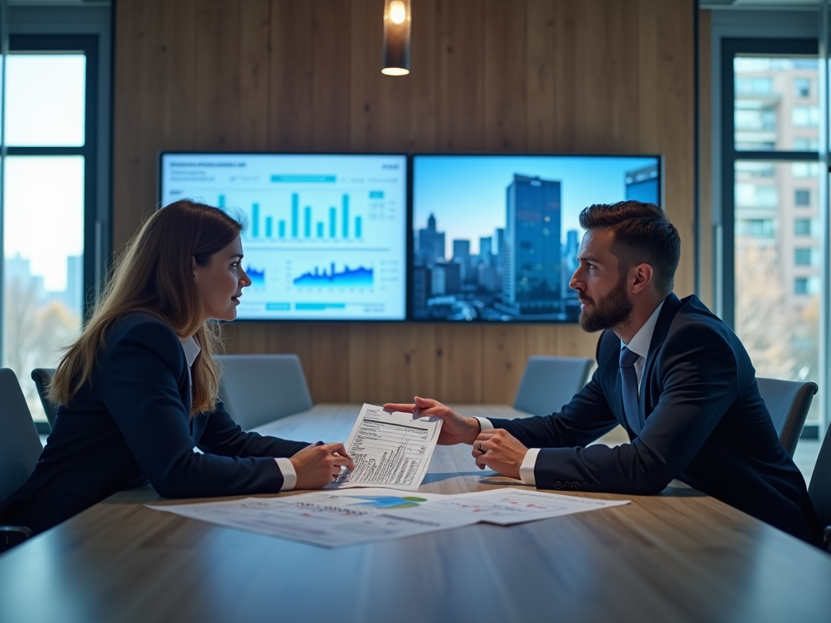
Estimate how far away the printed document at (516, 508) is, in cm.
125.7
